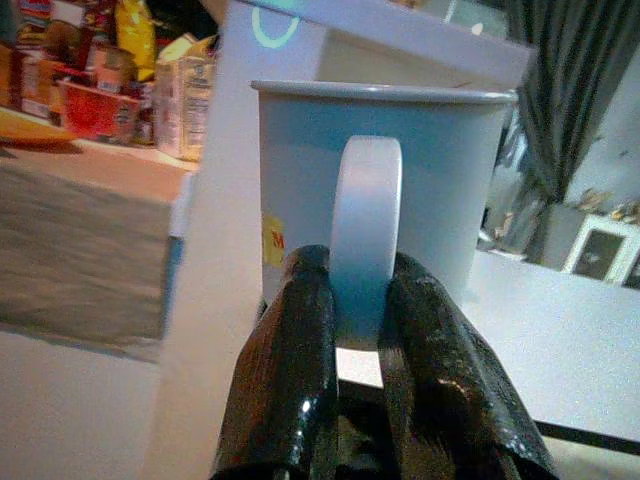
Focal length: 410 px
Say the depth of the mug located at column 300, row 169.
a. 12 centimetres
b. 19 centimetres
a

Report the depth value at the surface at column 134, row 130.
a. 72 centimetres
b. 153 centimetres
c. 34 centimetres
a

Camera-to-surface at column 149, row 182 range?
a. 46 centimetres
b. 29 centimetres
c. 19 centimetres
a

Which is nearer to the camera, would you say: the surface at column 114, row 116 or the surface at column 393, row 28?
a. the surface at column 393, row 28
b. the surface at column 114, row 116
a

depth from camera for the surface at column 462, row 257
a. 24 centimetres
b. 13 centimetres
b

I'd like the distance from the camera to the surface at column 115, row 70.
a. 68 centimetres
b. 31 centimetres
a

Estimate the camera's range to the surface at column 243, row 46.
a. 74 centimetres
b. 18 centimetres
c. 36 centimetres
c

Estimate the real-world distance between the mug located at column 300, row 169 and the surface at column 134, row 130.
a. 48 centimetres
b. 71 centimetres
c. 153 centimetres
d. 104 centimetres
b

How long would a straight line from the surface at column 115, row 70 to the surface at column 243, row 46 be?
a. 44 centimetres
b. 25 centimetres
a

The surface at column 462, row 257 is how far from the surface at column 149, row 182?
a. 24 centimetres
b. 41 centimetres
b

